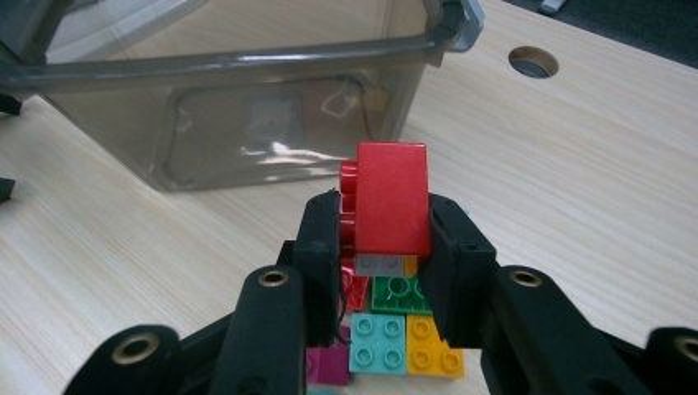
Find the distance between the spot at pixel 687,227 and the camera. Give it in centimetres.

The camera is 26.5 cm from the spot at pixel 687,227.

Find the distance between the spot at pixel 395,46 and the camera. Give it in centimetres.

The camera is 16.6 cm from the spot at pixel 395,46.

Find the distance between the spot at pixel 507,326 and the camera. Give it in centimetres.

The camera is 6.2 cm from the spot at pixel 507,326.

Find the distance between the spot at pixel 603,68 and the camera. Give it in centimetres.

The camera is 35.6 cm from the spot at pixel 603,68.

